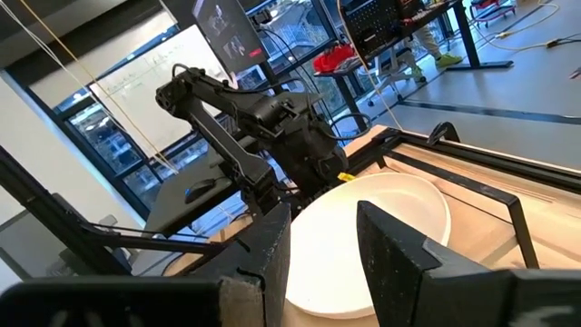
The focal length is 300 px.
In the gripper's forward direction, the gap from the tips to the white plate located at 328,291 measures 11 centimeters.
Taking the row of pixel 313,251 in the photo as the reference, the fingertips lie above it.
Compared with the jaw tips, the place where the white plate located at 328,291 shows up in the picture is lower.
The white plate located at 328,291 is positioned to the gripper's right.
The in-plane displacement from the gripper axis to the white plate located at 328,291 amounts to 2 centimeters to the right and 15 centimeters down.
